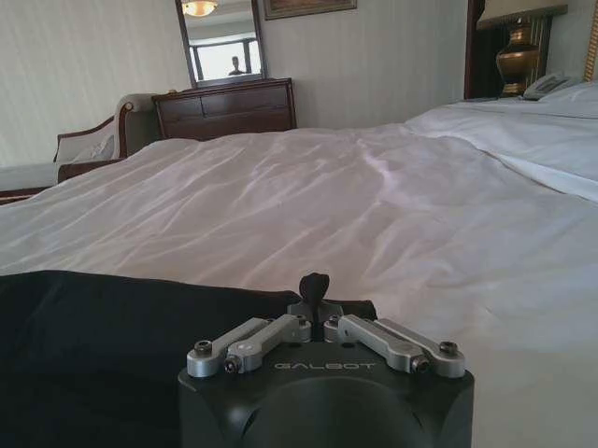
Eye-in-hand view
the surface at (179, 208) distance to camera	2.1 feet
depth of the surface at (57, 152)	11.5 feet
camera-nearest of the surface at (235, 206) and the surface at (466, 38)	the surface at (235, 206)
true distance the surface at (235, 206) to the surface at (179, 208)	0.3 feet
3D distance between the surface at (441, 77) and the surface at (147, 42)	8.8 feet
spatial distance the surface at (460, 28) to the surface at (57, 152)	12.7 feet
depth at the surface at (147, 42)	10.7 feet
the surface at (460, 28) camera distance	10.4 feet
